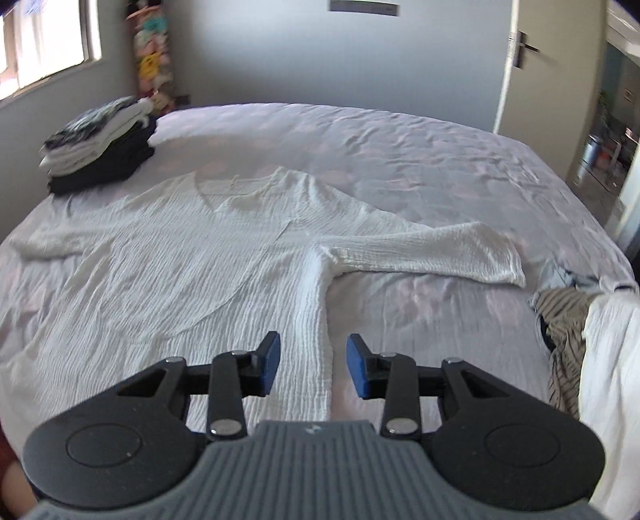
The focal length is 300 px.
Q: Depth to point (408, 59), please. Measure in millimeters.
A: The depth is 1457mm.
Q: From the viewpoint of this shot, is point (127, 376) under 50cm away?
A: yes
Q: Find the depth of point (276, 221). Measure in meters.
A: It's about 0.518m away.
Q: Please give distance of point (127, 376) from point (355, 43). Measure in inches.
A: 78.4in or so.
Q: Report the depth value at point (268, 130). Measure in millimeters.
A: Somewhere near 878mm.
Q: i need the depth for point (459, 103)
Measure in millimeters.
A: About 1549mm from the camera.
